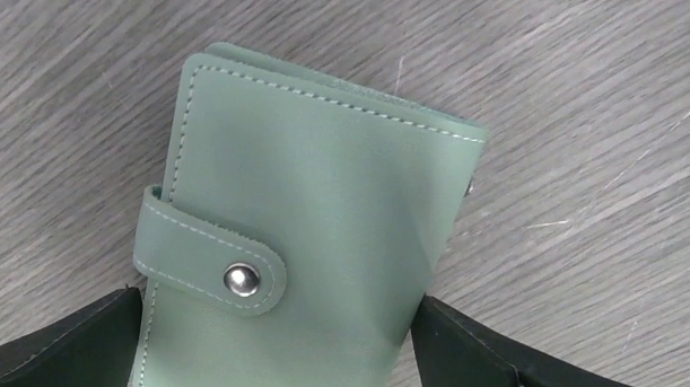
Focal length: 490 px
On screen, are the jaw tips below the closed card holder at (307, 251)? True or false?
True.
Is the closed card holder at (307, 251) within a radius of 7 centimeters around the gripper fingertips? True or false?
True.
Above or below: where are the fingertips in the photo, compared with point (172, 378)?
Above.
